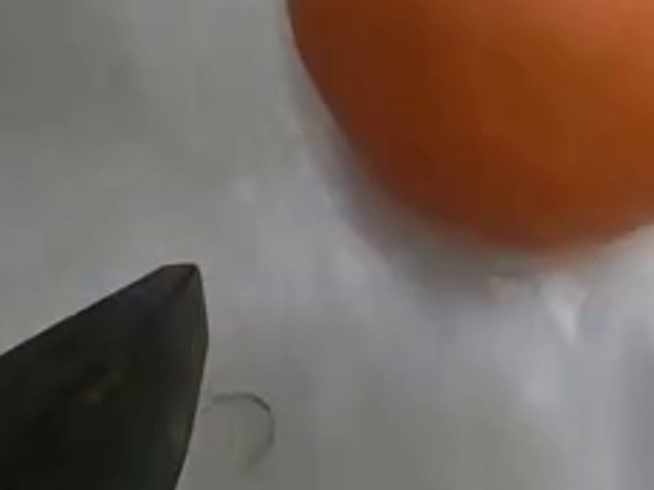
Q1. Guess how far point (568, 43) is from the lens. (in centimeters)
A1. Roughly 11.5 centimeters from the viewpoint.

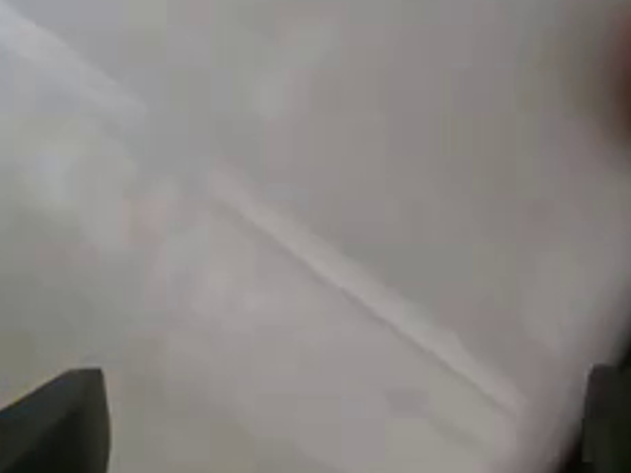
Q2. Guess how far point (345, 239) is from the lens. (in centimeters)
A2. Roughly 24.5 centimeters from the viewpoint.

